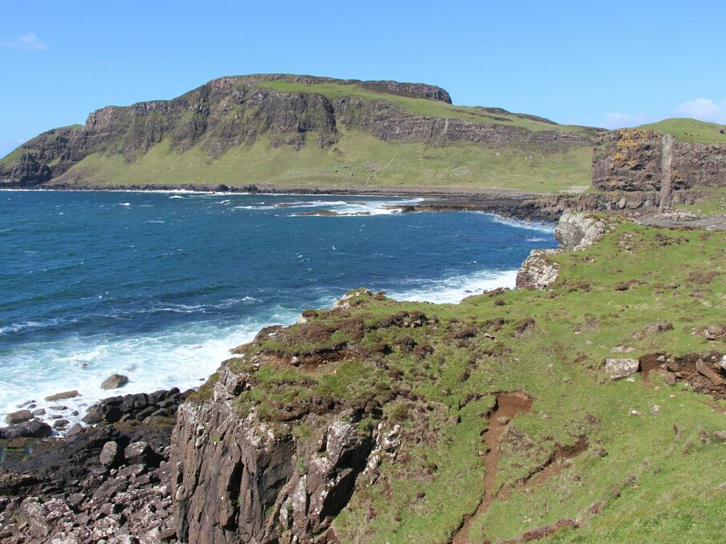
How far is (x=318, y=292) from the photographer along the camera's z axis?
58634 mm

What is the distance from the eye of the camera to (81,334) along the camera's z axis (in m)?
45.5

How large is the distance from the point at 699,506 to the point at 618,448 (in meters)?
5.14

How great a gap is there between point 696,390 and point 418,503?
36.4 feet

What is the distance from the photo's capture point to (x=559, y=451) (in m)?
19.7

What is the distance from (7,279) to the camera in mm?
64817

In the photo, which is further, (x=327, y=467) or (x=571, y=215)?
(x=571, y=215)

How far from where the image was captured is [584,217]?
168ft

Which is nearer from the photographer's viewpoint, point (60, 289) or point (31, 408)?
point (31, 408)

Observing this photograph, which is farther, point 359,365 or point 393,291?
point 393,291

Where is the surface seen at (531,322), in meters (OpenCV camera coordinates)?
(8.42, 2.52, 28.60)

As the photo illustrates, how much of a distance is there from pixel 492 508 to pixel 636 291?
21.8 metres

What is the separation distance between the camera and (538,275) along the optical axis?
4173 centimetres

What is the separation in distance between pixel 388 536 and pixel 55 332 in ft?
126

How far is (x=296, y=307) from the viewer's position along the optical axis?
52459 millimetres

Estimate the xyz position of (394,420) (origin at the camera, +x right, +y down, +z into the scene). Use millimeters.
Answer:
(1173, 5525, 20967)

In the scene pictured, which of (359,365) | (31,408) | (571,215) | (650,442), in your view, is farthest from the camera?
(571,215)

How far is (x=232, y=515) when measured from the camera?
20.0 metres

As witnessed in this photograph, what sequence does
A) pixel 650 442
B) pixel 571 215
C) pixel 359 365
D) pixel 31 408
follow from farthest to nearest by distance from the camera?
1. pixel 571 215
2. pixel 31 408
3. pixel 359 365
4. pixel 650 442

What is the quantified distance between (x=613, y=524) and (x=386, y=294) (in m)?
42.3

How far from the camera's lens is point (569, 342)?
26.5m

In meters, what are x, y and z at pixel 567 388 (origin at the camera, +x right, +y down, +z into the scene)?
(8.14, 4.64, 22.74)

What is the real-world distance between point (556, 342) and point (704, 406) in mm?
7286
